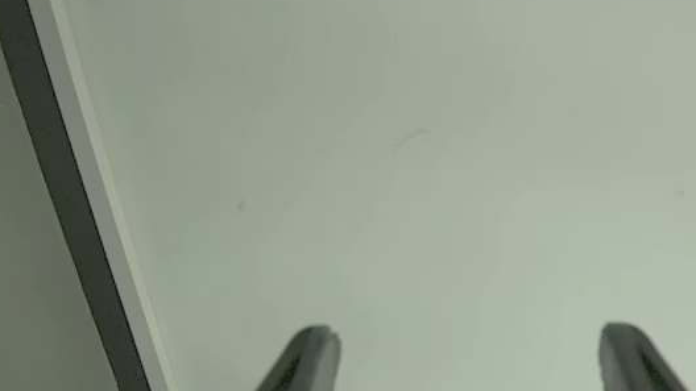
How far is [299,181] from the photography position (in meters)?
0.633

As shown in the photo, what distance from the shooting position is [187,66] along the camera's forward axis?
61.9 cm

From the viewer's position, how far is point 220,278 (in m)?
0.699

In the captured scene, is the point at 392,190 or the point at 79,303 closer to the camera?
the point at 392,190

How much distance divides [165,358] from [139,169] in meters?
0.230

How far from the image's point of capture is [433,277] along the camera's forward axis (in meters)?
0.634

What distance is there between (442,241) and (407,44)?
183 mm

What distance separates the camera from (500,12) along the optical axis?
52.8 cm

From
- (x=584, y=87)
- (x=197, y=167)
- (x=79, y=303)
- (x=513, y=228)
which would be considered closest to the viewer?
(x=584, y=87)

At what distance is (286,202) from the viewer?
644mm

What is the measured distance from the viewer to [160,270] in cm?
71.5

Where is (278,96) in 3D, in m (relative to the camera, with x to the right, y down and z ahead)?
(-0.059, -0.085, 0.607)

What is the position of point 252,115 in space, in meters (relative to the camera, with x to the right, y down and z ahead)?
(-0.083, -0.070, 0.620)

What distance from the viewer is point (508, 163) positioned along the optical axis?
22.48 inches

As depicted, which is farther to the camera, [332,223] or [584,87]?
[332,223]

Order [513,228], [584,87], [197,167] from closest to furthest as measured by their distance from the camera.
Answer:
[584,87] → [513,228] → [197,167]

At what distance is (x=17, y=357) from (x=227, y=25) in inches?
14.68

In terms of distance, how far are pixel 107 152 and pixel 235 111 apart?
0.471 ft

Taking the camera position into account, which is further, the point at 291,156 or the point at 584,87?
the point at 291,156

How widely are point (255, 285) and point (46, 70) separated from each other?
27.2 cm

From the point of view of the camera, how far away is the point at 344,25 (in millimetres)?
567

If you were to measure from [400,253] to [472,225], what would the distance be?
0.258ft

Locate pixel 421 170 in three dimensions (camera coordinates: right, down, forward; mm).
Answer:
(68, -22, 596)
